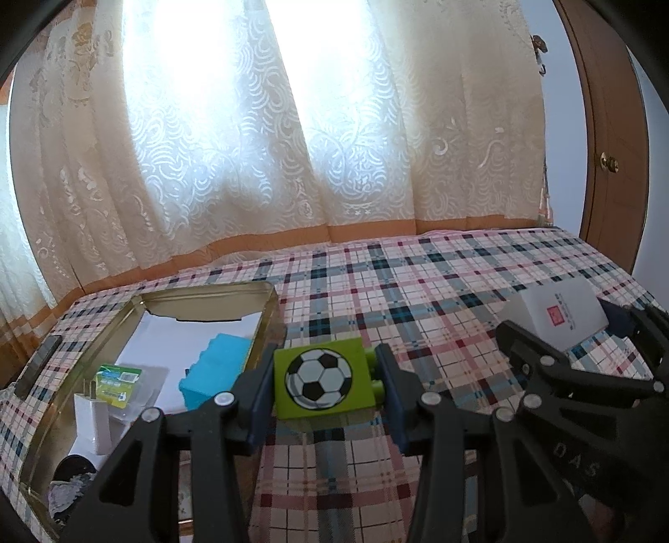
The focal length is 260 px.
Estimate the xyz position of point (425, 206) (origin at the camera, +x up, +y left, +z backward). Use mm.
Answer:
(134, -167, -396)

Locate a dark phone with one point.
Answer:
(38, 366)

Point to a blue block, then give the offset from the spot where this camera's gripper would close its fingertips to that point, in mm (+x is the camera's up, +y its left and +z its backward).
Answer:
(215, 369), offset (-20, 72, -17)

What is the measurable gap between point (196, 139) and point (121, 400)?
0.38 m

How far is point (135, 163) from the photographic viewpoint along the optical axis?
0.938 ft

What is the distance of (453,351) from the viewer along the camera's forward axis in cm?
19.9

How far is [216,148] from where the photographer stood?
13.47 inches

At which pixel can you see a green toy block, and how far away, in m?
(321, 378), 0.095 m

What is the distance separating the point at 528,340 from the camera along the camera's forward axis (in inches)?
3.59

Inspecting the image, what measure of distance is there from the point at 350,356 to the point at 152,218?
42.3cm

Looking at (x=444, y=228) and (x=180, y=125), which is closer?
(x=180, y=125)

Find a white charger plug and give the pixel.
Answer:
(93, 413)

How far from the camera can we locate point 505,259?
1.039 feet

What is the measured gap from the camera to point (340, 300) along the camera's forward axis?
0.944 feet

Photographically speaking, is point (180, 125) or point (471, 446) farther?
point (180, 125)

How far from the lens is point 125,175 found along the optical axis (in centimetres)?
29.3

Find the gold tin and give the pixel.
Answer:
[267, 311]

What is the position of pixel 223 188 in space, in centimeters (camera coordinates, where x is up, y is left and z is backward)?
(16.2, 17.1, -37.7)

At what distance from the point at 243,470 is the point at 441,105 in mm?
478

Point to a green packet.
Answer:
(115, 382)

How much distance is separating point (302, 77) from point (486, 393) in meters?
0.42

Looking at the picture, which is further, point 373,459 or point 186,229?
point 186,229

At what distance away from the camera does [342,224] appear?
40.9 cm
